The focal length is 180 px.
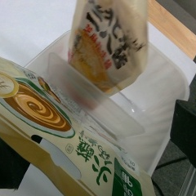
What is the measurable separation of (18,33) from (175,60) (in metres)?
0.259

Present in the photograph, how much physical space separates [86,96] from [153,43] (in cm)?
18.4

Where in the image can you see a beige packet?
(37,122)

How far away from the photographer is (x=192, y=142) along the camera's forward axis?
0.275 ft

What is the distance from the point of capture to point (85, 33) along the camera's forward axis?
0.167 metres

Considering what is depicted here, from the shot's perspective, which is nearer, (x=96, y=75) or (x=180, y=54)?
(x=96, y=75)

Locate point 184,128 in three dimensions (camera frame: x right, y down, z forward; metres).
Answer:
(0.042, 0.015, 0.088)

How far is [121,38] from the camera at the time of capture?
13.2 cm

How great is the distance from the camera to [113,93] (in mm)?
180

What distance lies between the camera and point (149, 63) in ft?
0.649

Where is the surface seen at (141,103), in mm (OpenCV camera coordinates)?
(61, 7, 251)

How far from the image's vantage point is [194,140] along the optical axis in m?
0.083

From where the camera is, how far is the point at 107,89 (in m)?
0.177

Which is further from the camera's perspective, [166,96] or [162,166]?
[162,166]

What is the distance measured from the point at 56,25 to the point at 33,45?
49mm

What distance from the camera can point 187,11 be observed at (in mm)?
1401

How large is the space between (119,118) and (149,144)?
0.134 feet

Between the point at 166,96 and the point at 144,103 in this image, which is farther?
the point at 144,103
